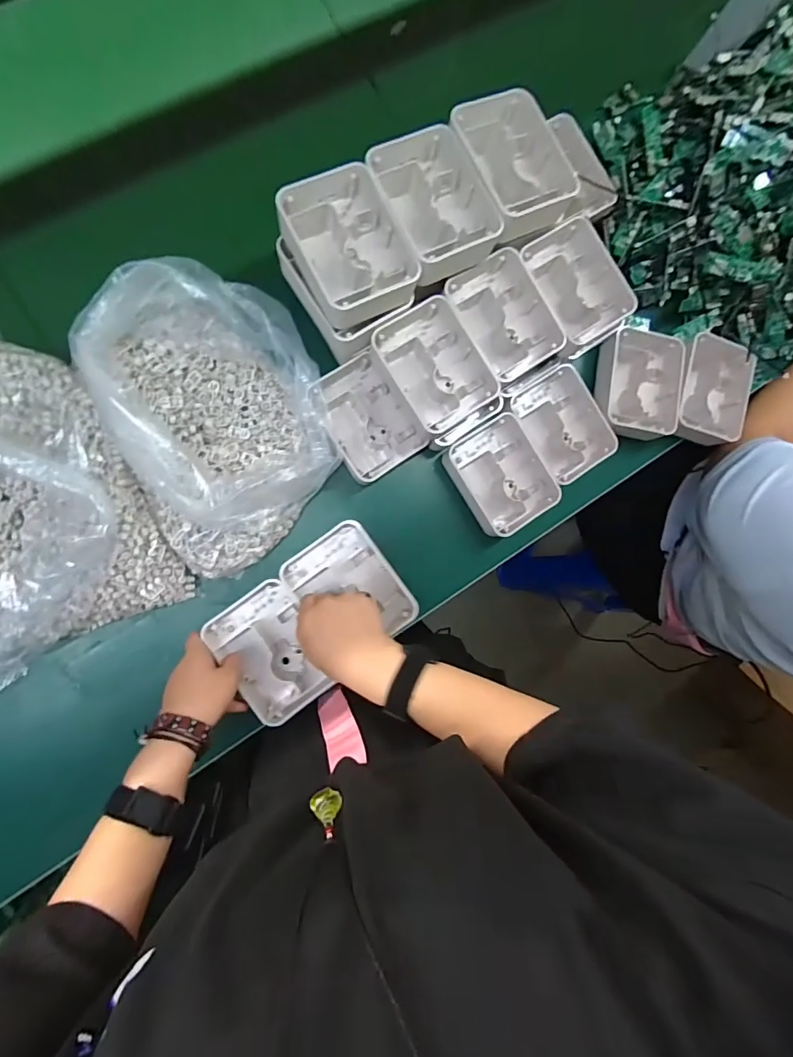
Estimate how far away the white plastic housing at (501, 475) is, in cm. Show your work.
Endpoints: (471, 433), (529, 523)
True span: about 13.3 cm
Span in the image = sqrt((529 - 471)^2 + (523 - 433)^2) = 107 px
Focal length: about 460 px
Distance from the camera = focal length * true span / span in the image = 460 * 13.3 / 107 = 57.2 cm
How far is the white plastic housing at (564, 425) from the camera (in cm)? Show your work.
Endpoints: (538, 381), (592, 468)
True span: about 13.0 cm
Span in the image = sqrt((592 - 538)^2 + (468 - 381)^2) = 102 px
Distance from the camera = focal length * true span / span in the image = 460 * 13.0 / 102 = 58.6 cm
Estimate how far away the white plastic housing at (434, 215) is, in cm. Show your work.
Endpoints: (406, 135), (466, 269)
True span: about 14.9 cm
Span in the image = sqrt((466 - 406)^2 + (269 - 135)^2) = 147 px
Distance from the camera = focal length * true span / span in the image = 460 * 14.9 / 147 = 46.6 cm
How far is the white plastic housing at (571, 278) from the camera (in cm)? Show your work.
Endpoints: (547, 232), (607, 337)
True span: about 14.0 cm
Span in the image = sqrt((607 - 547)^2 + (337 - 232)^2) = 121 px
Distance from the camera = focal length * true span / span in the image = 460 * 14.0 / 121 = 53.2 cm
